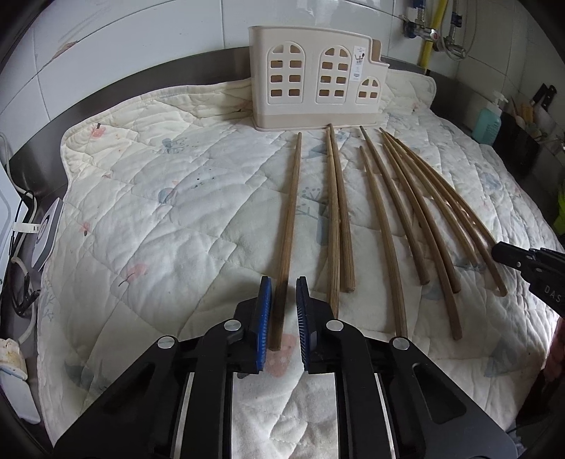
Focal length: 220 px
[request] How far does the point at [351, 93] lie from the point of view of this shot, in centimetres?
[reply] 24.2
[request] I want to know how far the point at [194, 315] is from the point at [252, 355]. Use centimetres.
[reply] 6.7
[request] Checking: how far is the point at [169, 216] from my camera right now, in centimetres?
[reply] 16.9
